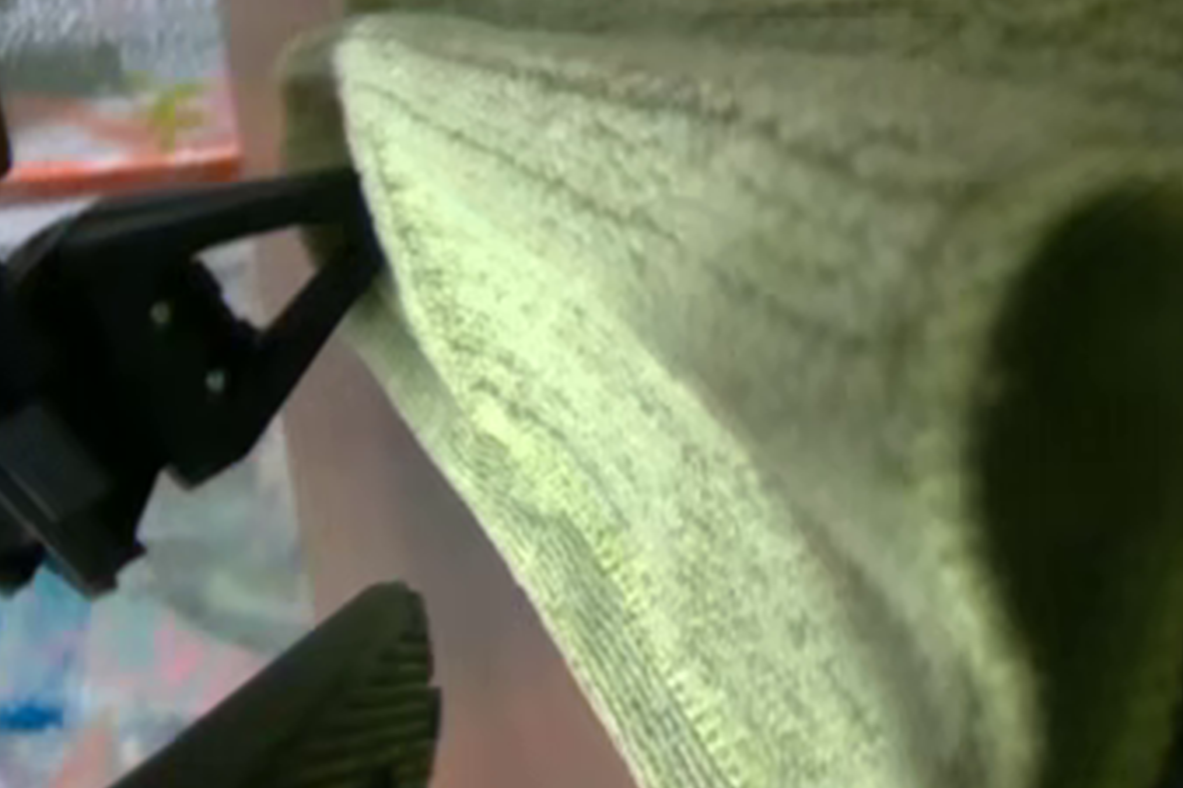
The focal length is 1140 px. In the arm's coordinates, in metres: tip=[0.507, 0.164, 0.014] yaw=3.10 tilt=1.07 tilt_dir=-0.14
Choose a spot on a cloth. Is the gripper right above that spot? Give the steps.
Cloth: pixel (778, 351)
Where the gripper would land: (969, 574)
Error right in the picture ≈ 0.003 m
Error up in the picture ≈ 0.029 m
Picture right, in the arm's axes = (cos(yaw), sin(yaw)) = (cos(3.10), sin(3.10)) = (-0.999, 0.042)
Picture up, in the arm's axes = (-sin(yaw), cos(yaw)) = (-0.042, -0.999)
Move = error right × picture right + error up × picture up = 0.003 × (-0.999, 0.042) + 0.029 × (-0.042, -0.999) = (-0.004, -0.029) m
Goal = tip + move = (0.507, 0.164) + (-0.004, -0.029) = (0.503, 0.135) m
Distance to move = √((-0.004)² + (-0.029)²) = 0.029 m
Lined up (within 0.02 m)? 0.029 ≥ 0.02, so no
